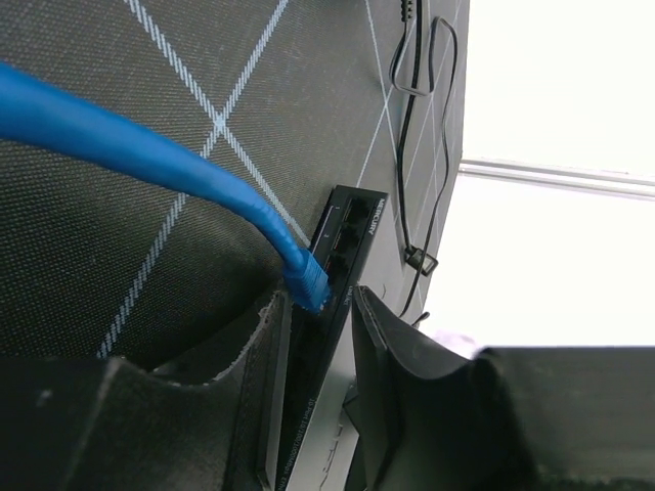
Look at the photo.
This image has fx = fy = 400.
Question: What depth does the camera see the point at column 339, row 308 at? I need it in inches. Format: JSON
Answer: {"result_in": 6}

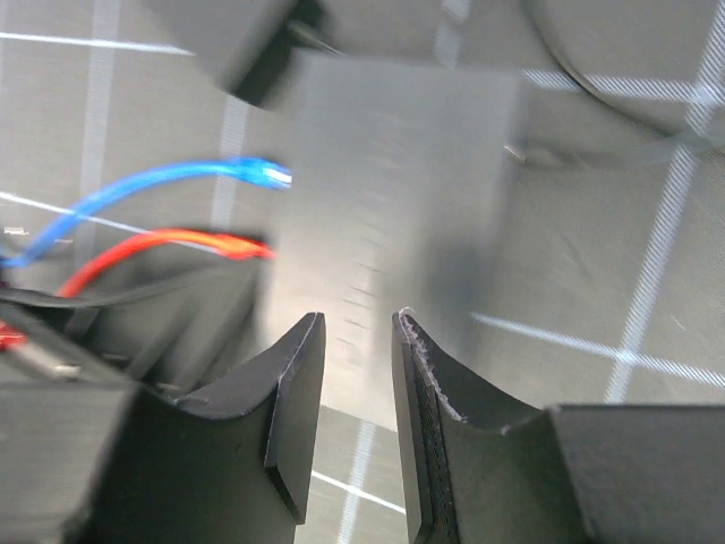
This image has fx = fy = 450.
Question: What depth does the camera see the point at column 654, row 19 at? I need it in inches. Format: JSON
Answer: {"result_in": 7}

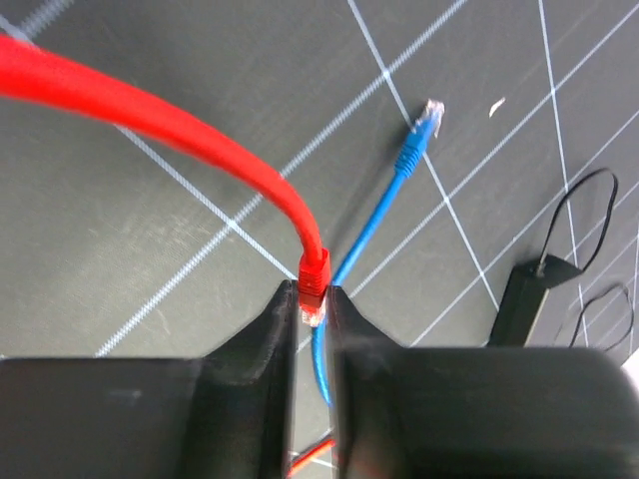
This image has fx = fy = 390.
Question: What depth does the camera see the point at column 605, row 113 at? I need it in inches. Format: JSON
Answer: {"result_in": 12}

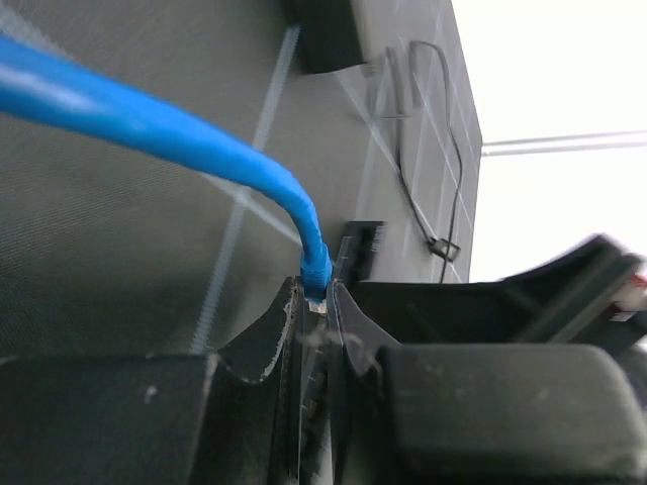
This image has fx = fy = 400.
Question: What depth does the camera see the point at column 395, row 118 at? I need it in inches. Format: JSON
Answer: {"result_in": 13}

